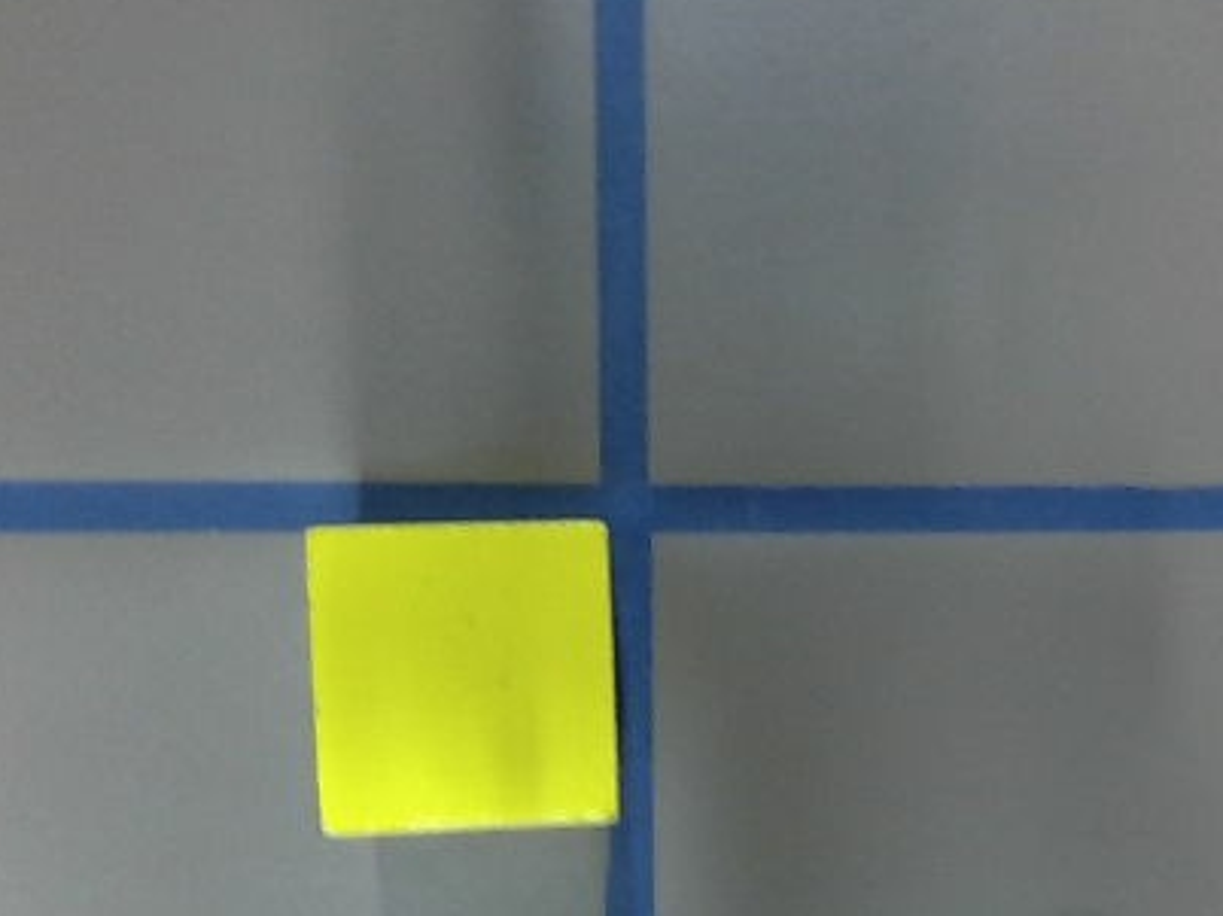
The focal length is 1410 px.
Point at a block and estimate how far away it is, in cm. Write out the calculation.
Location: (460, 640)
Edge pixels: (456, 524), (471, 828)
Size in pixels = √((471 - 456)² + (828 - 524)²) = 304 px
Physical size ≈ 5.1 cm
Distance = focal length × physical size / size in pixels = 1410 × 5.1 / 304 = 23.7 cm
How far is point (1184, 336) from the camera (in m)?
0.297
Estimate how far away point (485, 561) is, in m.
0.235
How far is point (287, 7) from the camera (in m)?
0.274
